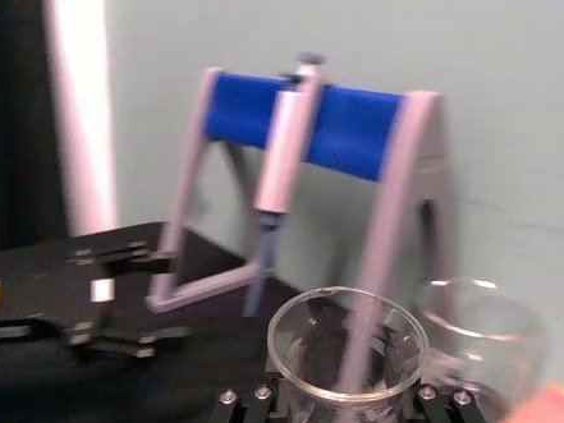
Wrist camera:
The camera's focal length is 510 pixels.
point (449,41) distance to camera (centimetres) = 42.4
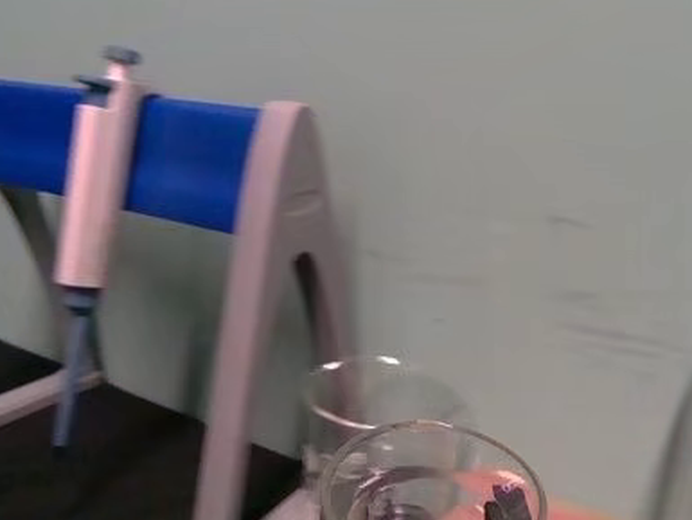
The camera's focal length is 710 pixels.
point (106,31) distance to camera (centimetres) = 56.4
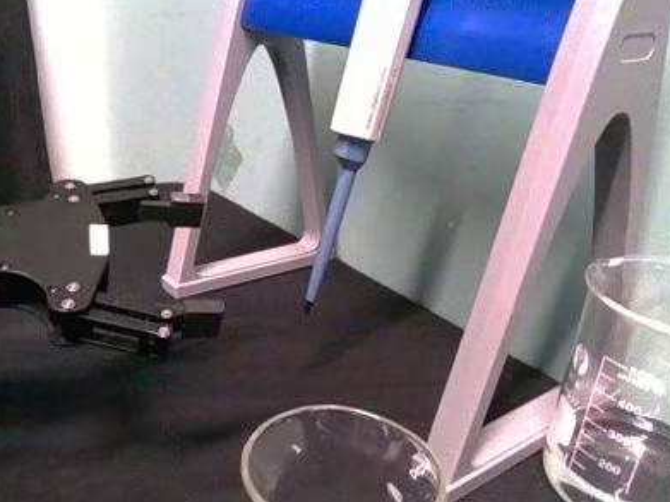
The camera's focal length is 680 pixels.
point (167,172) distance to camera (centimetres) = 88.8
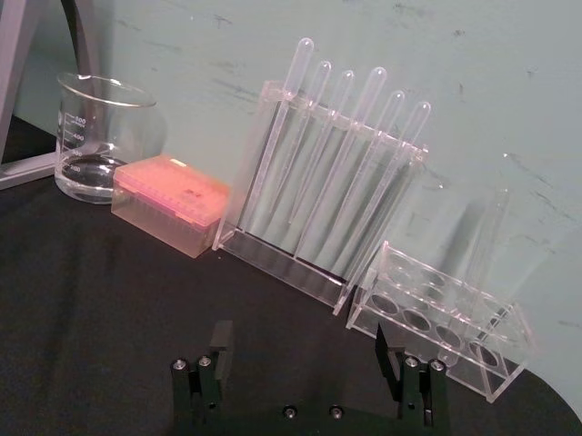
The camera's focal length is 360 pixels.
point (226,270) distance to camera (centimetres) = 37.2
